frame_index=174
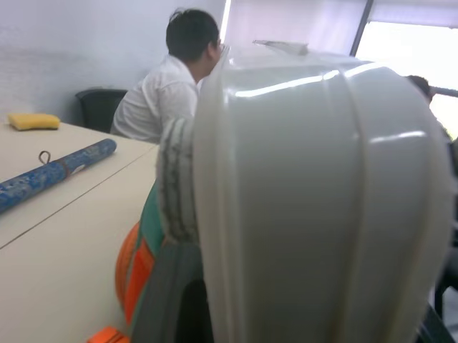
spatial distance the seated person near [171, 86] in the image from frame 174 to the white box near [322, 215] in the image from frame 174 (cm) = 89.1
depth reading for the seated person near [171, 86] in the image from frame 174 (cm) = 87.4
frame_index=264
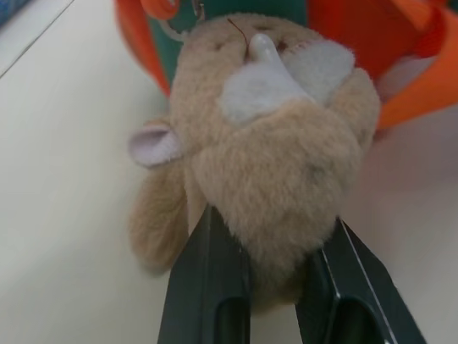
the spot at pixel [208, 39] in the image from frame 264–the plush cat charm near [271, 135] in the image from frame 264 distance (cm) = 4.1
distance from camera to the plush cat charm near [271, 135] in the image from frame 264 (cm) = 6.6
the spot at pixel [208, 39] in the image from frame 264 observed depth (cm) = 9.1
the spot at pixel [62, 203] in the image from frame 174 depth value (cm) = 41.9
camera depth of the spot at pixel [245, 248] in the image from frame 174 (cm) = 5.0
